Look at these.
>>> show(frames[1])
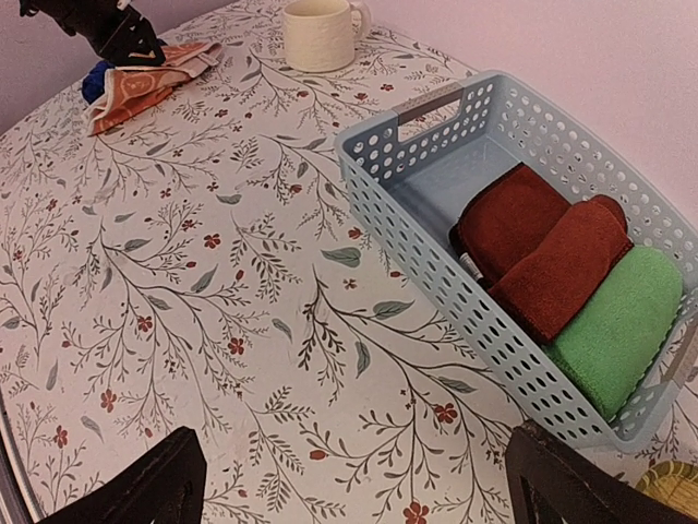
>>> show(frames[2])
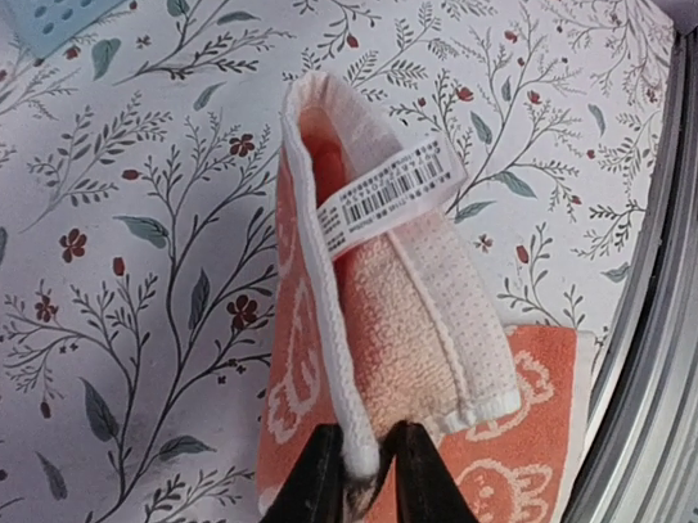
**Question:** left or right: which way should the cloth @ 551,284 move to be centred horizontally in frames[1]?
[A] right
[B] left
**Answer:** B

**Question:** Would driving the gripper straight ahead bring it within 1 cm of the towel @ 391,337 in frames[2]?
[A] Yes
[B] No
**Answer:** B

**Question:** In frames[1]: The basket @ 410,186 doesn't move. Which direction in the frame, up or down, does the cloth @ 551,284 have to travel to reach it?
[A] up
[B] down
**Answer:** A

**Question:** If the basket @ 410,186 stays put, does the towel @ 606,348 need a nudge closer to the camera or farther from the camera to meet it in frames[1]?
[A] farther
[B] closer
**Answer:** A

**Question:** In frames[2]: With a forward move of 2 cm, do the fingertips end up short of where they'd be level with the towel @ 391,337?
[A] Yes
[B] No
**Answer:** B

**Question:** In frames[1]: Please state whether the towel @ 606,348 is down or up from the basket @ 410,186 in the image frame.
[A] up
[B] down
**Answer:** B

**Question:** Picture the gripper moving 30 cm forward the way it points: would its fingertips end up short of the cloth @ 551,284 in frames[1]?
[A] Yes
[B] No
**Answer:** B

